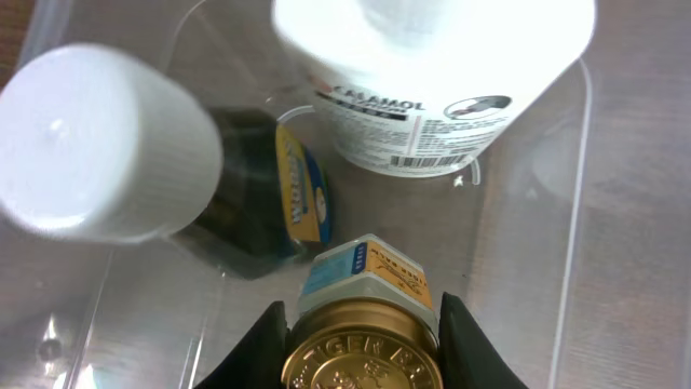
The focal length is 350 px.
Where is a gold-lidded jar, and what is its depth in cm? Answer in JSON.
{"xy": [363, 344], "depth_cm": 7.4}
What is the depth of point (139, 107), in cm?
5.4
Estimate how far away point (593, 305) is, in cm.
14.5
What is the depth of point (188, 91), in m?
0.182
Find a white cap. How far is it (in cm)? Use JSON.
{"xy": [111, 152], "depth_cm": 5.3}
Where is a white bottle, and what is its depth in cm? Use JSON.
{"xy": [430, 69], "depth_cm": 6.8}
